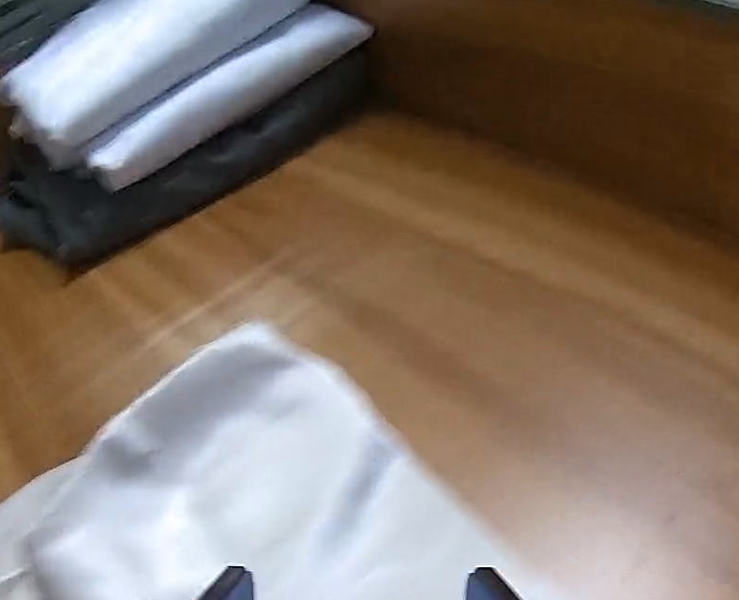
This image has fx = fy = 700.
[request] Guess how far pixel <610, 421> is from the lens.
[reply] Roughly 286 mm from the viewpoint.
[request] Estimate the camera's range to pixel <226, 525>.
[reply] Pixel <226, 525> sits about 262 mm away.
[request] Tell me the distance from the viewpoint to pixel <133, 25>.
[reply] Close to 474 mm.
